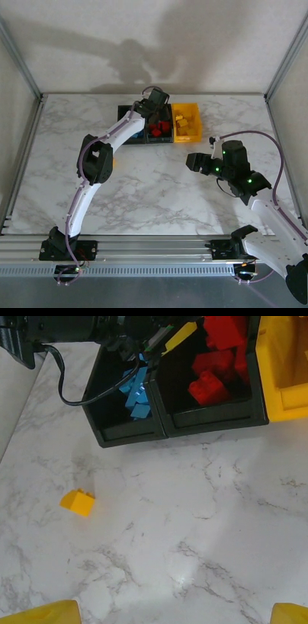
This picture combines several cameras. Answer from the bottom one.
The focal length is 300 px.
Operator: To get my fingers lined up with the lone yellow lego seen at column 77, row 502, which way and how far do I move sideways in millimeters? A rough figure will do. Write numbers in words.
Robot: one hundred thirty-eight millimetres left
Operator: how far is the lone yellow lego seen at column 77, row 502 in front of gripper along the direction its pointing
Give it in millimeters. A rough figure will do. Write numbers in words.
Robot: three hundred seven millimetres
